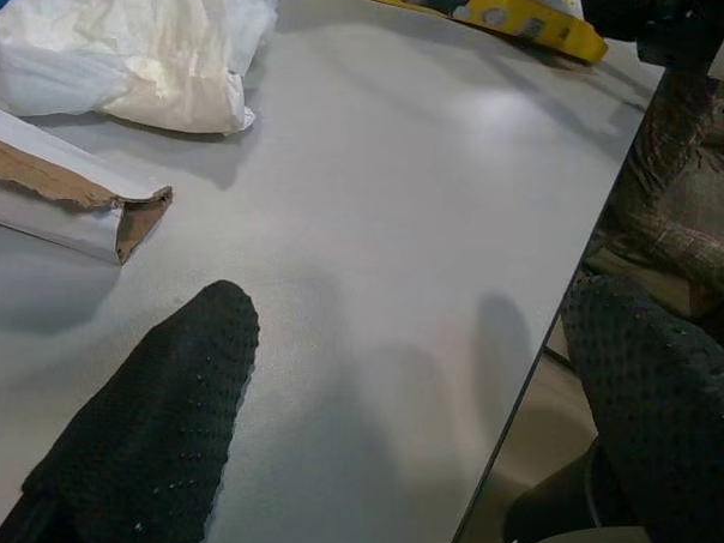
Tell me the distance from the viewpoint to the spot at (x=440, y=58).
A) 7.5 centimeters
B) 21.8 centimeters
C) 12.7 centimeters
B
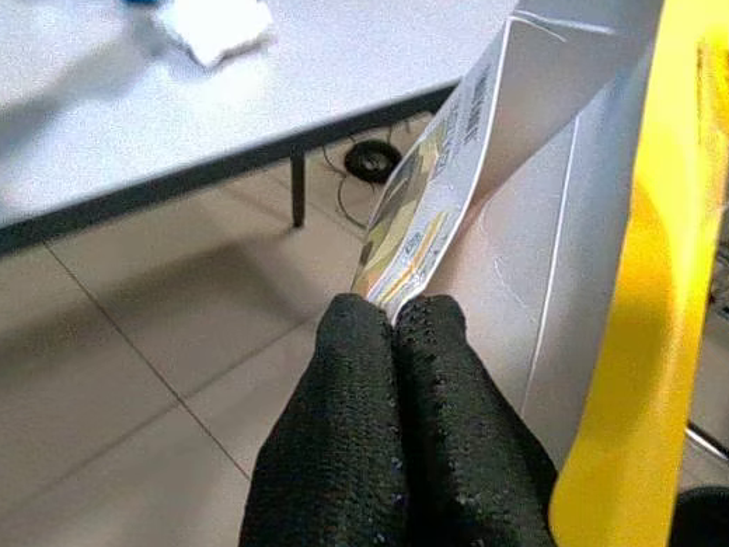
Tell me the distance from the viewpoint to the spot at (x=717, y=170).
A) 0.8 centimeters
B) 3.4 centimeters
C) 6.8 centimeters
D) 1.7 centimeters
C
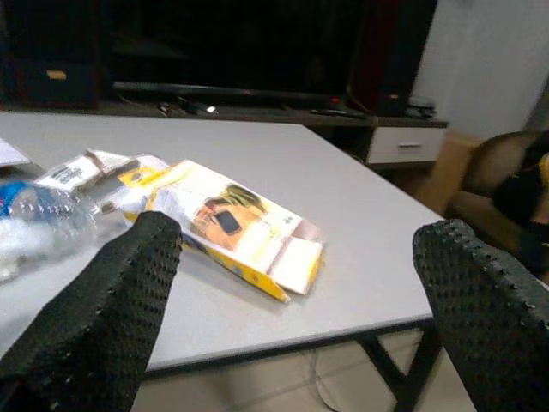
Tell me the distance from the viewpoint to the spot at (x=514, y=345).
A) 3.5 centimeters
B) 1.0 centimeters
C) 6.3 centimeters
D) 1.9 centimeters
C
